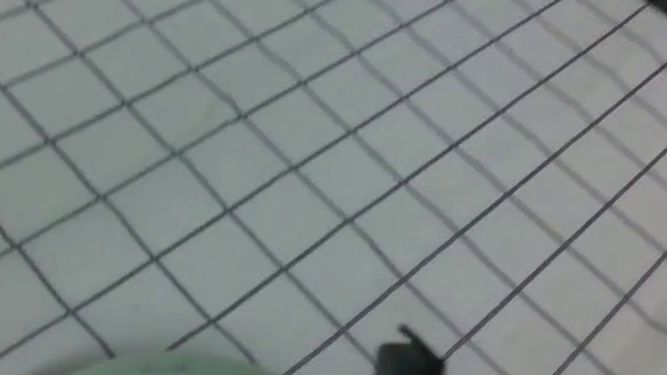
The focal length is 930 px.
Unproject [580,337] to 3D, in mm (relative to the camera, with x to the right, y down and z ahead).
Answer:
(129, 79, 511)

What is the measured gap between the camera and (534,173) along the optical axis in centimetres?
56.4

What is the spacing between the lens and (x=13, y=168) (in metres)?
0.456

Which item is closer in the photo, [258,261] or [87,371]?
[87,371]

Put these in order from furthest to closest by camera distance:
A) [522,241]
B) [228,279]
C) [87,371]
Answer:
1. [522,241]
2. [228,279]
3. [87,371]

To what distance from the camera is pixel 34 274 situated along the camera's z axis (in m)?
0.423

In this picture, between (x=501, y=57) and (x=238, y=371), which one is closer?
(x=238, y=371)

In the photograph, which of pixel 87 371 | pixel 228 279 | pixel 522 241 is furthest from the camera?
pixel 522 241

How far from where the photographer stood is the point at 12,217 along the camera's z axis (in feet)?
1.436

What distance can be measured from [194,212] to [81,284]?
0.077m

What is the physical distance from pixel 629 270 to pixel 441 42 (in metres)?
0.176

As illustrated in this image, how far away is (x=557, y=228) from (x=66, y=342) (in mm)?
284

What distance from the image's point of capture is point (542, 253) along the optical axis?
0.536m

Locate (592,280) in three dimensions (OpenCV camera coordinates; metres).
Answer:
(0.140, 0.051, 0.531)

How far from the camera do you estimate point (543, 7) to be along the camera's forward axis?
2.143 ft

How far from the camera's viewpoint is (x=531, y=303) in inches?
20.35

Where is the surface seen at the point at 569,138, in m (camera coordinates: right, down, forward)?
(0.140, -0.029, 0.579)

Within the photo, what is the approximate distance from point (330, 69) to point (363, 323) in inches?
6.65

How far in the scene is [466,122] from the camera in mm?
574

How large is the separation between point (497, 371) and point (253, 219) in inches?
5.71

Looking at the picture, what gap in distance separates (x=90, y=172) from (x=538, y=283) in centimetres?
24.8

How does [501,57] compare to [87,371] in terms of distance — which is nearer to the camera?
[87,371]

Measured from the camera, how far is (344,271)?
49.1 centimetres
